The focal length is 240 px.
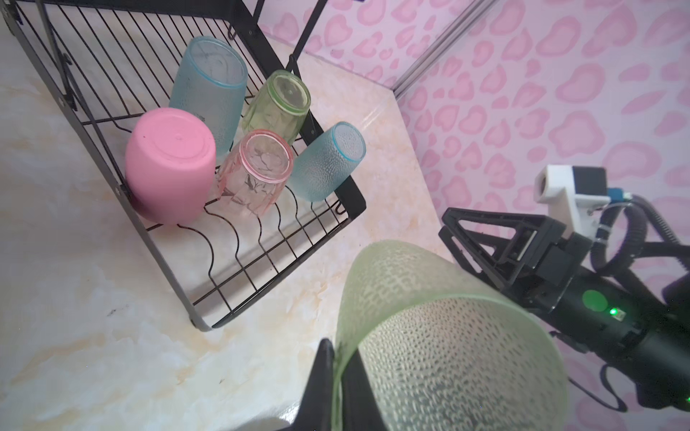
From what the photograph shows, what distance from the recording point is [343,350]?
0.264 feet

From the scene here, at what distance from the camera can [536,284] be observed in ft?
0.629

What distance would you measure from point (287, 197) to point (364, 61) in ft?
1.702

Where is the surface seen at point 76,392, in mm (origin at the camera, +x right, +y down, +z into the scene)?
(-228, 145, 210)

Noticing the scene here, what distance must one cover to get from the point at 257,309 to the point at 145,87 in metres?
0.317

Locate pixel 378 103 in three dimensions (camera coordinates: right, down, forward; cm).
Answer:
(12.1, -30.3, 69.9)

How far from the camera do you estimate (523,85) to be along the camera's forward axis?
0.564m

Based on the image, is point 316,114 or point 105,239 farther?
point 316,114

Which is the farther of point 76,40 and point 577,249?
point 76,40

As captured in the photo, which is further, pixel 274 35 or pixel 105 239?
pixel 274 35

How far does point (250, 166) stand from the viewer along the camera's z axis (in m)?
0.259

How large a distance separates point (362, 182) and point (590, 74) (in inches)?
19.50

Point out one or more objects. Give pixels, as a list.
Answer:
- yellow-green cup (440, 336)

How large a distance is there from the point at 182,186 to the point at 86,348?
16.7cm

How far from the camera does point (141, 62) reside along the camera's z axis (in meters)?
0.333

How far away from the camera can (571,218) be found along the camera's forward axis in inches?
8.61

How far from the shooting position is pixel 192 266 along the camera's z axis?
10.77 inches

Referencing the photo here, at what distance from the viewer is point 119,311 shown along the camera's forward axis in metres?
0.243
